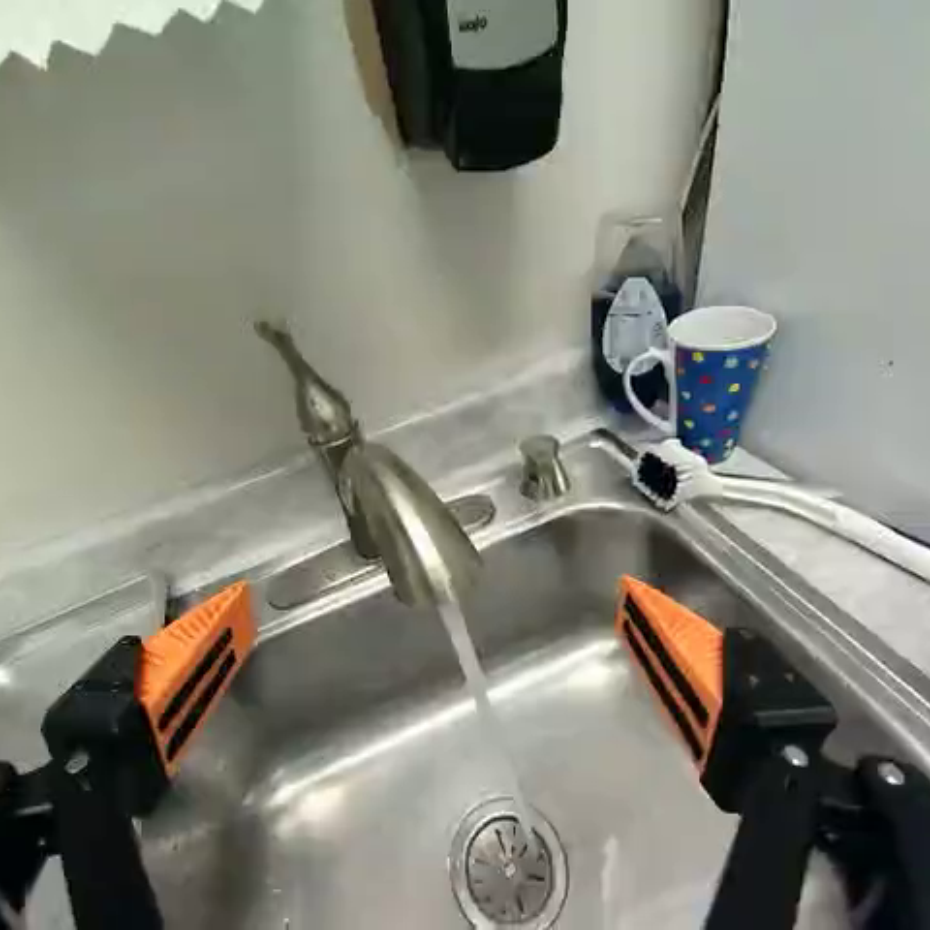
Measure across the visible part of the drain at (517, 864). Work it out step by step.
Physical span ≈ 11.3 cm
Opposite edges: (450, 864), (564, 864)
Apparent span = 564 − 450 = 114 px
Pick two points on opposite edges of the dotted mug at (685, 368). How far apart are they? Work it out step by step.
Physical span ≈ 10.8 cm
Opposite edges: (641, 352), (752, 392)
Apparent span = √((752 − 641)² + (392 − 352)²) = 118 px
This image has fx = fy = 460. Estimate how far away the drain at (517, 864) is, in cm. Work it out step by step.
Distance = focal length × physical span / apparent span = 460 × 11.3 / 114 = 45.6 cm
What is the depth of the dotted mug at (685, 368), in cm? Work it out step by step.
Distance = focal length × physical span / apparent span = 460 × 10.8 / 118 = 42.1 cm
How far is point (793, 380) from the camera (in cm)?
43.1
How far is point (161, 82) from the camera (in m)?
0.328
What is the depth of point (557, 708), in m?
0.542
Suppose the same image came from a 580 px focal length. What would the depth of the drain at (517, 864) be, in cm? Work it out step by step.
Distance = focal length × physical span / apparent span = 580 × 11.3 / 114 = 57.5 cm
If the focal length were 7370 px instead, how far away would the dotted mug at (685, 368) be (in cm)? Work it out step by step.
Distance = focal length × physical span / apparent span = 7370 × 10.8 / 118 = 674.5 cm
